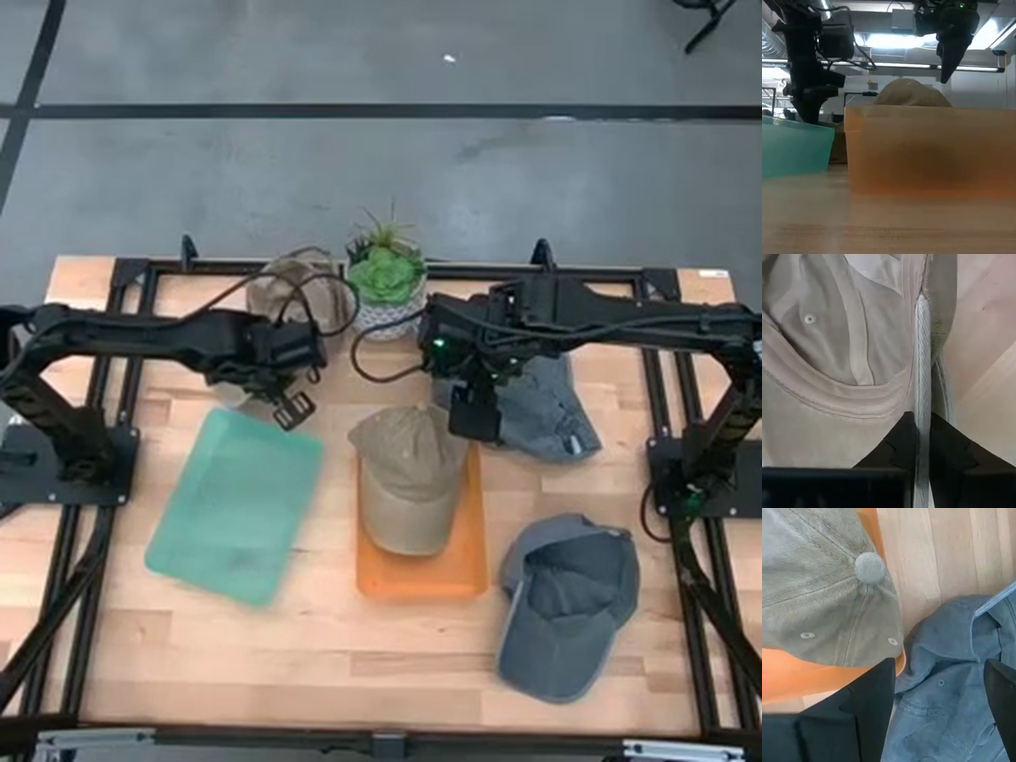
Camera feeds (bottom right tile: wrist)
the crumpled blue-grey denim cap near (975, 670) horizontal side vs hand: right
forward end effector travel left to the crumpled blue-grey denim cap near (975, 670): 0.105 m
